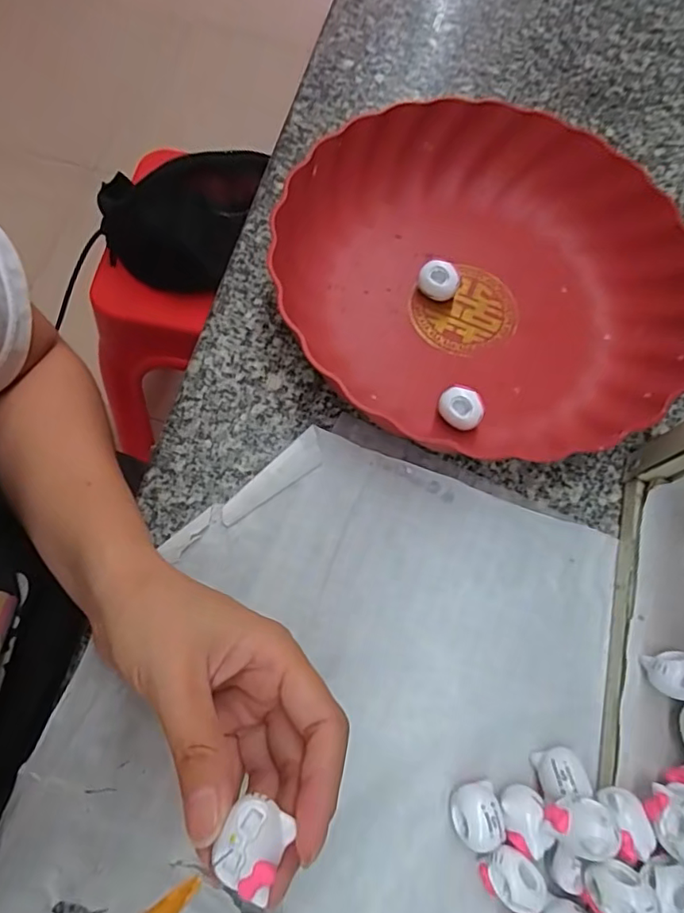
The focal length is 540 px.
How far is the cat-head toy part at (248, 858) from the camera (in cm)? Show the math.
Edge pixels: (271, 800), (232, 895)
Real span: about 3.1 cm
Span in pixels = sqrt((271 - 232)^2 + (895 - 800)^2) = 103 px
Distance = focal length * real span / span in pixels = 540 * 3.1 / 103 = 16.3 cm
